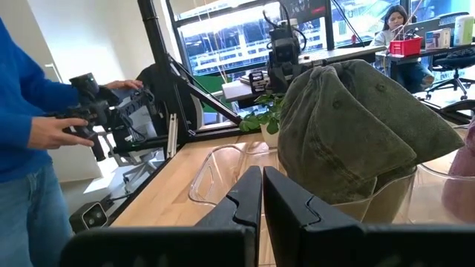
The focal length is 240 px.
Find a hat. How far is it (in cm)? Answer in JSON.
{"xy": [356, 127], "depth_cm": 21.0}
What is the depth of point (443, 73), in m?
3.349
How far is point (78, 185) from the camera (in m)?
3.224
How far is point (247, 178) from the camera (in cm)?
8.9
